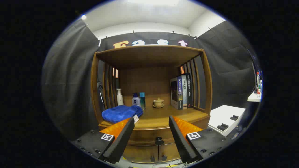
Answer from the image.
### whats closer to the camera the lidded ceramic cup at (x=158, y=102) or the folded blue towel at (x=121, y=113)
The folded blue towel

### Give me the depth of the white pump bottle at (x=119, y=97).
538 mm

### I'd like to know which is nearer the camera: pixel (x=169, y=92) or pixel (x=173, y=58).
Pixel (x=173, y=58)

### What distance is pixel (x=167, y=56) from the camera at?
408 mm

### How far off is pixel (x=165, y=119) from whoever took this picture?
348 mm

### Need to know if pixel (x=202, y=42) is further from the camera than pixel (x=139, y=121). Write 1 for yes and 0 for no.
1

### distance from camera to pixel (x=144, y=50)?
328 mm

